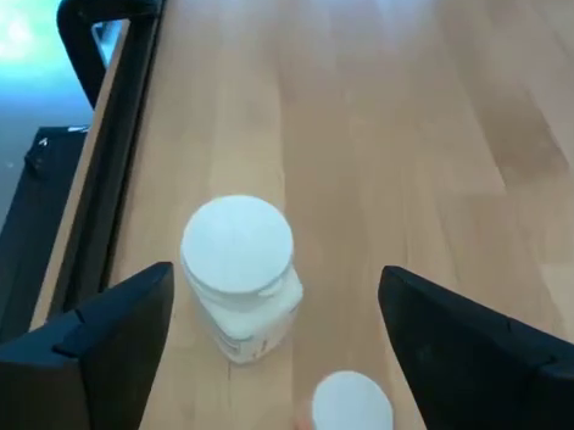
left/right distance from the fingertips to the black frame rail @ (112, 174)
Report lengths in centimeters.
8.9 centimeters left

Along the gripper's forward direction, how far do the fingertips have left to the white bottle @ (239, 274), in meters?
approx. 0.020 meters

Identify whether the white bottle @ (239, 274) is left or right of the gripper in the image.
left

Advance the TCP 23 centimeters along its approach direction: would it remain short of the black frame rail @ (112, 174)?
nope

